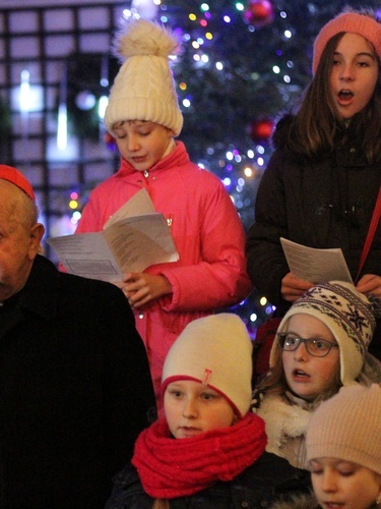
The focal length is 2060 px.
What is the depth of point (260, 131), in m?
10.619
